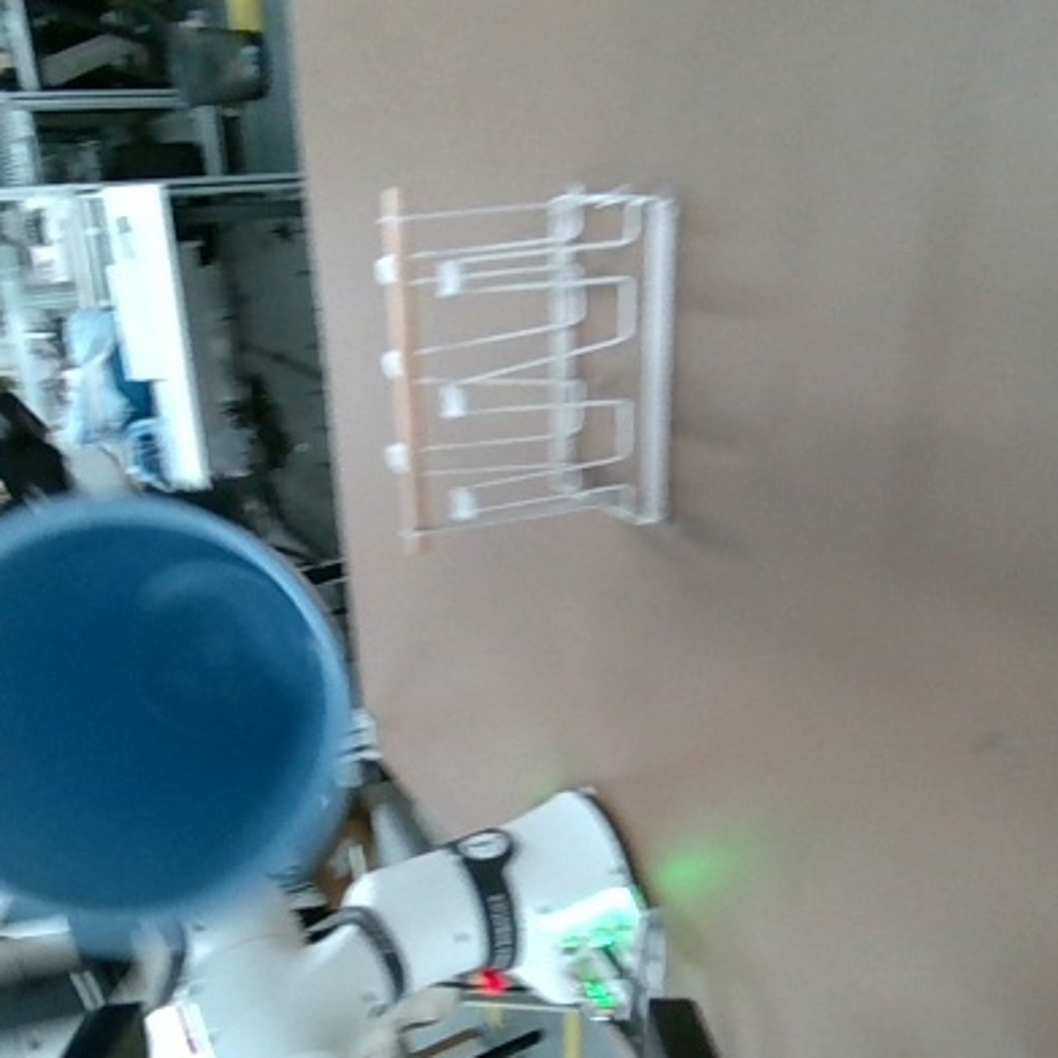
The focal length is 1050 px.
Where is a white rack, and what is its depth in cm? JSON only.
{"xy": [526, 366], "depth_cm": 91.3}
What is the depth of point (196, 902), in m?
0.178
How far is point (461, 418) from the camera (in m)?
1.092
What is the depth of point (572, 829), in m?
1.028
